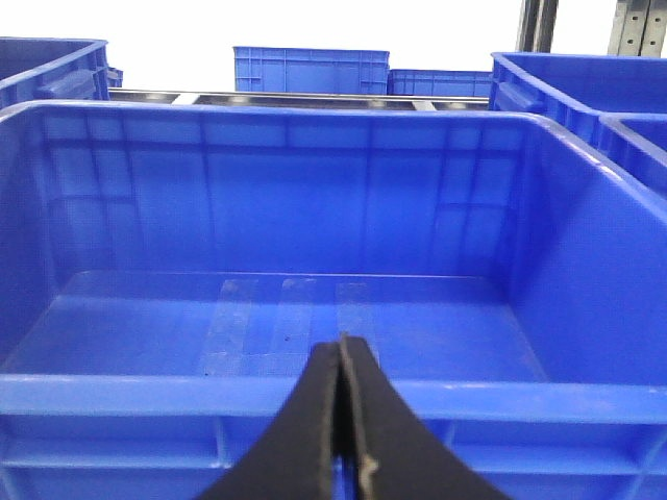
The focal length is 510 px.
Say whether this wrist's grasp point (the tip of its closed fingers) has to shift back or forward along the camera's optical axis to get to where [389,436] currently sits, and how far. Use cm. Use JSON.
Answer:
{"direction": "back", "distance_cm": 4.1}

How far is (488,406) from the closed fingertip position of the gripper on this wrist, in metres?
0.066

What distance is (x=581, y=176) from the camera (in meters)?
0.329

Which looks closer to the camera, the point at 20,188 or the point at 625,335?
the point at 625,335

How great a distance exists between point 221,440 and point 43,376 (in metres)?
0.059

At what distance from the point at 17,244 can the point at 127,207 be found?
8.5cm

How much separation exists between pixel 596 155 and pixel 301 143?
20.9cm

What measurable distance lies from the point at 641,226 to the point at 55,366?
1.244 feet

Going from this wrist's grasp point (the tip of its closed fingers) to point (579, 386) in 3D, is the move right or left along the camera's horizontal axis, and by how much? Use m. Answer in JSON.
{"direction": "right", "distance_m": 0.077}

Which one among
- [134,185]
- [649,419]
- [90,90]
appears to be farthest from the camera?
[90,90]

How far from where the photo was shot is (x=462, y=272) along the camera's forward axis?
0.462 metres

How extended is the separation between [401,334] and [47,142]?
1.031 feet

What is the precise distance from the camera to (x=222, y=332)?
15.56 inches

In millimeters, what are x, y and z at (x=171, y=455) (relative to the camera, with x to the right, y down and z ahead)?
(-56, 73, 173)

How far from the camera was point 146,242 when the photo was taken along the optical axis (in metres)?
0.447

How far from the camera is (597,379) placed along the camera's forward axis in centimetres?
30.3

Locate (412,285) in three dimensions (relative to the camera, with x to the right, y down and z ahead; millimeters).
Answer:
(66, 42, 454)

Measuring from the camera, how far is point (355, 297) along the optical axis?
0.438 m

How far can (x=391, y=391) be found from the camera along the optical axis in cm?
8.9

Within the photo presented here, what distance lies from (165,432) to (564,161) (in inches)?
11.82

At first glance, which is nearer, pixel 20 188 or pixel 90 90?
pixel 20 188

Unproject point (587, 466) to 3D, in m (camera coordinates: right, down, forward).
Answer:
(0.088, 0.080, 0.181)

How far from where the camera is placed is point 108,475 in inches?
7.28

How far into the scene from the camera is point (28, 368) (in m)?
0.355

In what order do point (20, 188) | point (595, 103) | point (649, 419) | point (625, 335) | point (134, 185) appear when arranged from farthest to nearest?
1. point (595, 103)
2. point (134, 185)
3. point (20, 188)
4. point (625, 335)
5. point (649, 419)

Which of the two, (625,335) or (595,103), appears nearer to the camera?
(625,335)

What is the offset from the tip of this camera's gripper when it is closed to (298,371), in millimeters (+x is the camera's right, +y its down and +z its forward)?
(-28, 61, 243)
